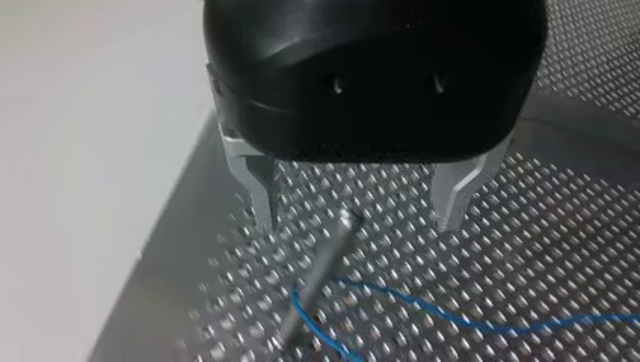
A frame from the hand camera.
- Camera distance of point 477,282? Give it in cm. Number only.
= 37.6
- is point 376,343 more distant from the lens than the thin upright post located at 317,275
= yes
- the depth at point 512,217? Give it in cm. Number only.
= 42.6
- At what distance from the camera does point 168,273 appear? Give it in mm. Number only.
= 316
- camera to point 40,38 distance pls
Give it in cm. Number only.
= 41.2
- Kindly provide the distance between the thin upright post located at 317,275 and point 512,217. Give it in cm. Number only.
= 26.4
